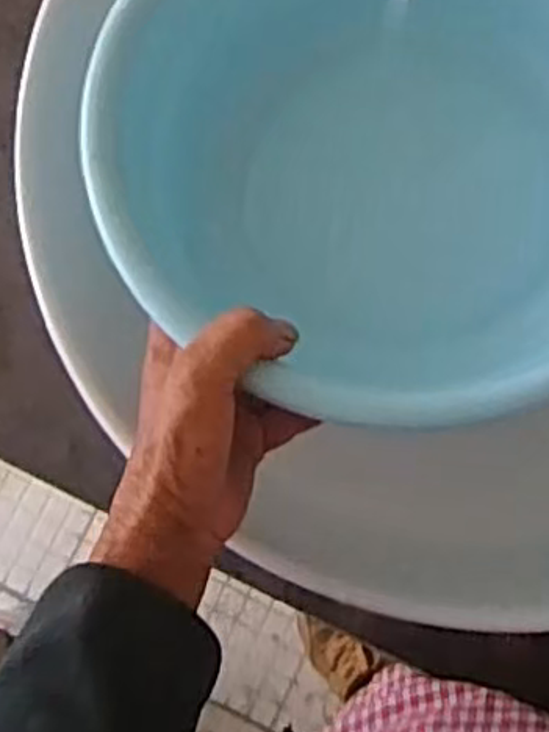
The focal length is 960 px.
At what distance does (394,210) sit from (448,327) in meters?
0.07

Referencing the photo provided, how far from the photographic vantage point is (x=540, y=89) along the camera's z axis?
18.05 inches

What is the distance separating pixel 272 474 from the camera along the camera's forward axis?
553 mm

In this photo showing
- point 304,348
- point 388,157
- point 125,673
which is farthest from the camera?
point 388,157

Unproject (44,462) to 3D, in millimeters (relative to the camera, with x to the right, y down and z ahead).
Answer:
(-137, 56, 594)

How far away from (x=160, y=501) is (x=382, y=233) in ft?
0.65

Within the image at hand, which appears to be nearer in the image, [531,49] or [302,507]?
[531,49]

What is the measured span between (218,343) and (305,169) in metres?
0.15

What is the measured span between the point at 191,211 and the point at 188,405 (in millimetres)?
127

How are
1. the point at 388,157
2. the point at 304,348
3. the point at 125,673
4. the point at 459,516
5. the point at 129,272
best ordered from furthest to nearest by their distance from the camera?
the point at 459,516, the point at 388,157, the point at 304,348, the point at 129,272, the point at 125,673

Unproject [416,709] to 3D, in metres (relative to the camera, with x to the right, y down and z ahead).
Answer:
(0.079, 0.186, 0.545)

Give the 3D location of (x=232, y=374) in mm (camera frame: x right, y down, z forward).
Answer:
(-16, 3, 365)

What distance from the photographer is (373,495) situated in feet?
1.81

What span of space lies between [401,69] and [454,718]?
338 millimetres

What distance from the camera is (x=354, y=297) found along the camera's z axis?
471mm

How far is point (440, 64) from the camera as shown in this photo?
0.47m

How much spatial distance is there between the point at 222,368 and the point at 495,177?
199 mm

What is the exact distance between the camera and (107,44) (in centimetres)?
41.9

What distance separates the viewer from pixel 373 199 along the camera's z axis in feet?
1.59

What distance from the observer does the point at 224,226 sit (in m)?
0.46

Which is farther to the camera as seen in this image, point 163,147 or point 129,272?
point 163,147

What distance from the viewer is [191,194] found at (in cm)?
45.5

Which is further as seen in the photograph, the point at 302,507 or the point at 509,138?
the point at 302,507
